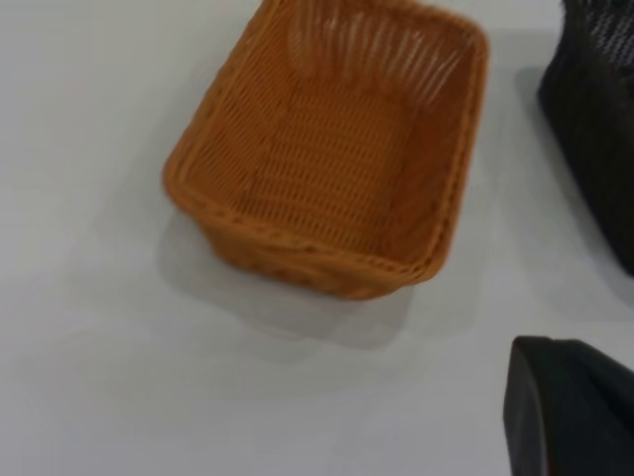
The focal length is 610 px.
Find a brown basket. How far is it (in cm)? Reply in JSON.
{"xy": [336, 160], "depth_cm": 53.9}
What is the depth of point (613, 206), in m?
0.54
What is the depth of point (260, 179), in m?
0.51
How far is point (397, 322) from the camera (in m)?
0.47
